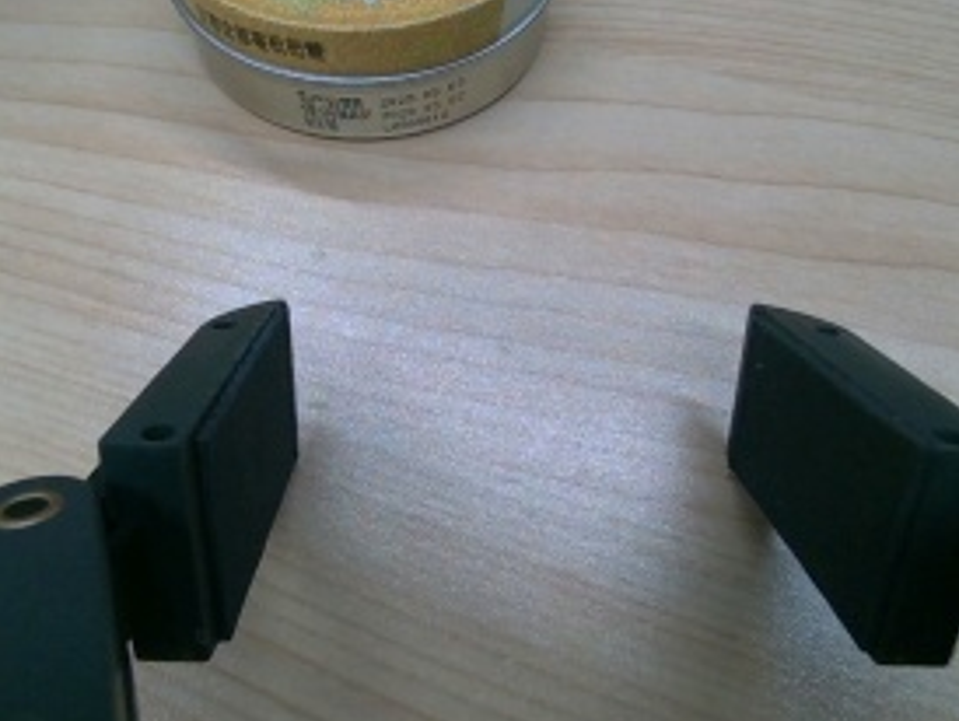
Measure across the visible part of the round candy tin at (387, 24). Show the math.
True size ≈ 5.8 cm
Edge pixels: (194, 24), (540, 24)
Size in the image = 540 − 194 = 346 px
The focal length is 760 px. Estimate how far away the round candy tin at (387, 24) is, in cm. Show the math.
Distance = focal length × true size / size in the image = 760 × 5.8 / 346 = 12.7 cm
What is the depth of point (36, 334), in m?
0.12
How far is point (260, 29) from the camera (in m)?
0.12
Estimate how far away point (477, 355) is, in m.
0.12
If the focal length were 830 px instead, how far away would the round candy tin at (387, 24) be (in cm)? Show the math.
Distance = focal length × true size / size in the image = 830 × 5.8 / 346 = 13.9 cm
